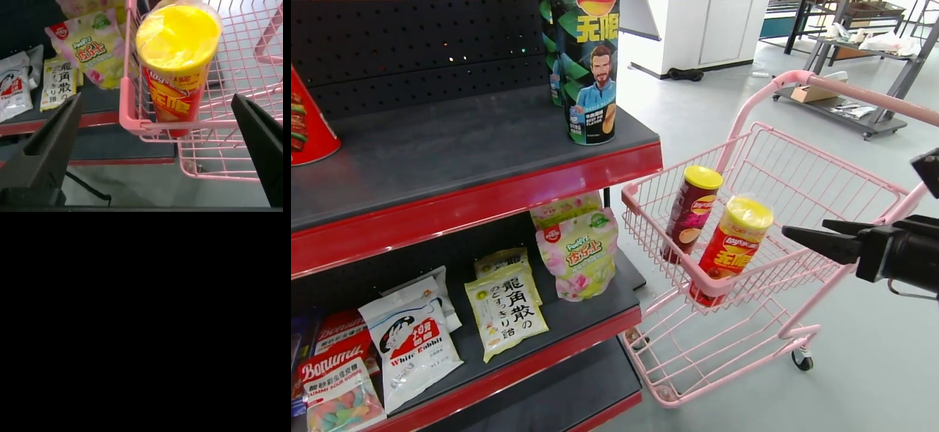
| distance from camera to the red can at (177,71) | 15.0 cm |
| distant one of pixel (41,184), pixel (156,84) | pixel (156,84) |
| proximity winner pixel (81,73) vs pixel (275,166) | pixel (275,166) |
| range to pixel (40,86) | 64.2 cm |
| measured depth of pixel (192,39) | 15.0 cm |
| pixel (111,40) distance from viewpoint | 42.0 cm |
